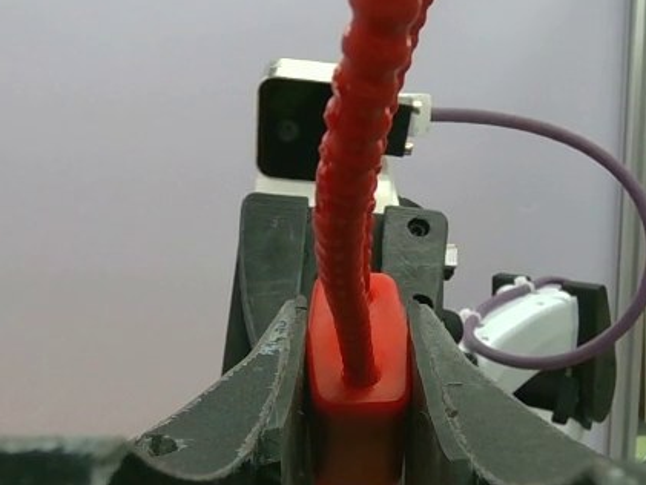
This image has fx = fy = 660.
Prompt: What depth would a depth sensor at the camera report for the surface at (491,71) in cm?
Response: 76.3

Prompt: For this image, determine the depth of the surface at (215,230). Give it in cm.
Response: 77.6

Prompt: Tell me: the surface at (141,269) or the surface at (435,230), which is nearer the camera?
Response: surface at (435,230)

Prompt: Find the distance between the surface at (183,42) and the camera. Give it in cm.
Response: 75.5

